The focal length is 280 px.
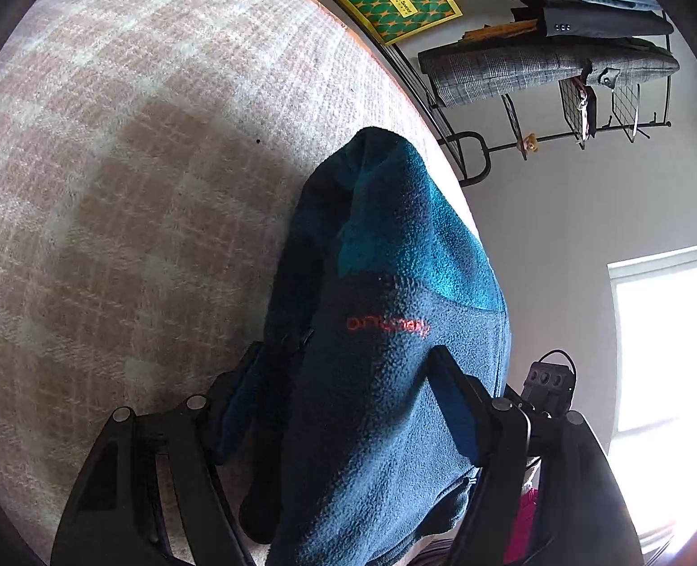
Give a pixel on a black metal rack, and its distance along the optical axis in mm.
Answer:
[462, 145], 1261 mm

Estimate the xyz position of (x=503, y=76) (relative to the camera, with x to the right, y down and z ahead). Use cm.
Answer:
(43.6, -57.5, 52.9)

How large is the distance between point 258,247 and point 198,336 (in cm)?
5.5

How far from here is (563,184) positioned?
1.143 metres

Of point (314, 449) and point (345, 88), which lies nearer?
point (314, 449)

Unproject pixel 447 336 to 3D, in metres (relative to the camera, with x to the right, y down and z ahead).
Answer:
(0.047, 0.026, 0.125)

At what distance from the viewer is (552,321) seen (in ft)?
3.531

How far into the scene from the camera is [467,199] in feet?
5.008

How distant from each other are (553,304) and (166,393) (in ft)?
4.828

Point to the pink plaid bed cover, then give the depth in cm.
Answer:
[121,195], 8.3 cm

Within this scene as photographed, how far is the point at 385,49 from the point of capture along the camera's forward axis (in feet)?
2.054

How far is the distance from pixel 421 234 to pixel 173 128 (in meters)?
0.131

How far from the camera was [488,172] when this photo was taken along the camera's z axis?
42.13 inches

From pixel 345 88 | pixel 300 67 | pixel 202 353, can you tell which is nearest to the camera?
pixel 202 353

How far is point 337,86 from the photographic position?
8.55 inches

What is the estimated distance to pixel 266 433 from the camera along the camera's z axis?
0.389 ft

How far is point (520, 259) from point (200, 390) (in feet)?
4.972

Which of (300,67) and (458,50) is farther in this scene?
(458,50)

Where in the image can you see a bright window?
(659, 375)

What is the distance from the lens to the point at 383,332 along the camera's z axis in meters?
0.093
